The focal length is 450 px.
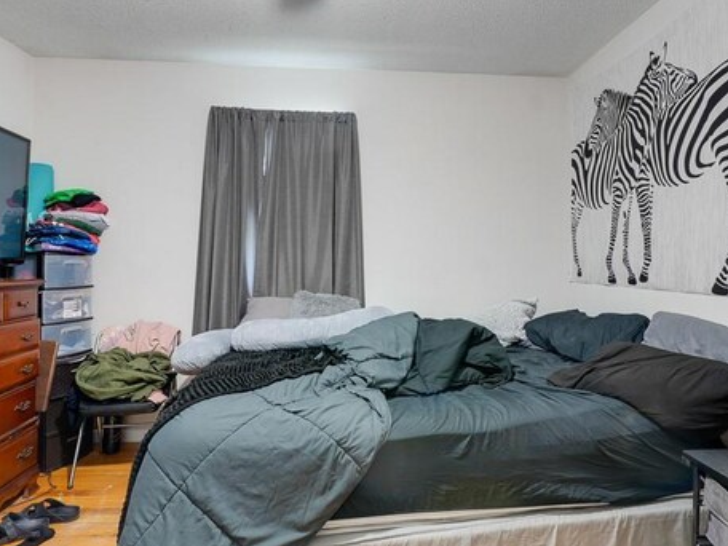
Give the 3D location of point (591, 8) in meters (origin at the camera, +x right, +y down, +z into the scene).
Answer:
(1.22, -1.41, 2.31)

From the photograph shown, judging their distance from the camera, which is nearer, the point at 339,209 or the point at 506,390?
the point at 506,390

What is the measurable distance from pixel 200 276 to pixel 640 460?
104 inches

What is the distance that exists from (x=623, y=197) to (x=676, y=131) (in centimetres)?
49

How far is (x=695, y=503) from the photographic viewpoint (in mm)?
1368

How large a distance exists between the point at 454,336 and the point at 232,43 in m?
2.27

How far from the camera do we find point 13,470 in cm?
222

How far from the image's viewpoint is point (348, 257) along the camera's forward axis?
10.2ft

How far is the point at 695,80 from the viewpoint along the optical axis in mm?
1954

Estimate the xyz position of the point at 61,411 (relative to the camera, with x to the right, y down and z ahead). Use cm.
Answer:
(-171, 78, 264)

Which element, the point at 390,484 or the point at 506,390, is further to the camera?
the point at 506,390

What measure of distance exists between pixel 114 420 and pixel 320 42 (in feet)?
8.86

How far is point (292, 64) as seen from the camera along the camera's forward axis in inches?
122

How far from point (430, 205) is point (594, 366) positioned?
174 centimetres

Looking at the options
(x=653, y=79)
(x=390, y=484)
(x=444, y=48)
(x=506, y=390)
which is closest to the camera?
(x=390, y=484)

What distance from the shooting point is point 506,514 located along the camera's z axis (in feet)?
4.86

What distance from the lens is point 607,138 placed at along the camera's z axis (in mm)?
2666

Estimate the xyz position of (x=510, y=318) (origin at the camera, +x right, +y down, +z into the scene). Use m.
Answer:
(0.89, 0.27, 2.71)

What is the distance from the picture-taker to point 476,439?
1.44 m

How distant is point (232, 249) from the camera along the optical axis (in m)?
3.07

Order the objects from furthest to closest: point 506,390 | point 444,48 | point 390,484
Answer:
point 444,48 → point 506,390 → point 390,484

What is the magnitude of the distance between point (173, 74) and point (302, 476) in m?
2.87

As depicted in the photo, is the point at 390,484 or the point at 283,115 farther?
the point at 283,115
